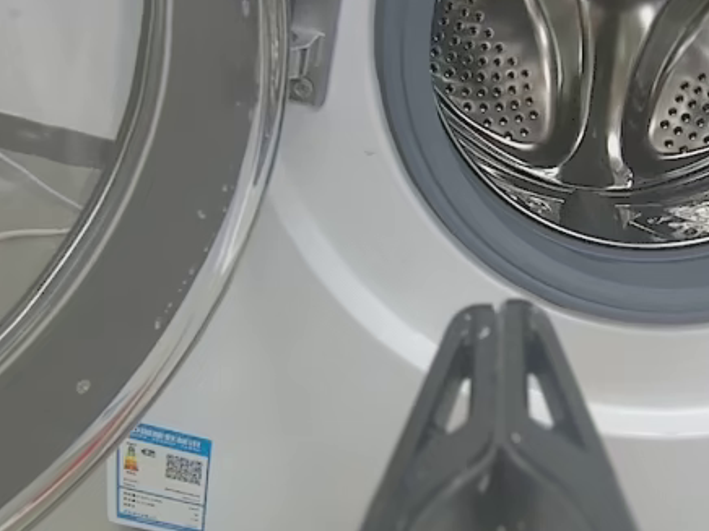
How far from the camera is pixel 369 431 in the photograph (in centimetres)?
56.0

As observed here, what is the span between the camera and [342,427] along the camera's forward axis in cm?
56.4

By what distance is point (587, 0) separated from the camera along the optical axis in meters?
0.76

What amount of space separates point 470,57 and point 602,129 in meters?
0.16

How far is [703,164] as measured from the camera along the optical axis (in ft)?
2.56

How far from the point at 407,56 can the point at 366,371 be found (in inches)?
8.16

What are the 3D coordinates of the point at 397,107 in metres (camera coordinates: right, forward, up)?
(0.025, 0.459, 0.090)

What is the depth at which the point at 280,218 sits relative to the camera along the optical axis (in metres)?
0.49

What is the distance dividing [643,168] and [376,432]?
461mm

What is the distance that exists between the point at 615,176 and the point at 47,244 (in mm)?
657

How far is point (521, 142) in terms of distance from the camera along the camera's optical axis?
83.3cm

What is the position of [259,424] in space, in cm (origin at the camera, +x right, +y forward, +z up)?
(-6.4, 57.8, -11.1)

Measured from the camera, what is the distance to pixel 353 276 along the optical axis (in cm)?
51.8

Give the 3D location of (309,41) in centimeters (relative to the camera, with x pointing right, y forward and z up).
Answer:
(-2.2, 43.5, 11.9)

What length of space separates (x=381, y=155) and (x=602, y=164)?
1.472 feet

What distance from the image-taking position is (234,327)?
53.5cm

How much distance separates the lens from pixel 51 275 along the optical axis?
334mm
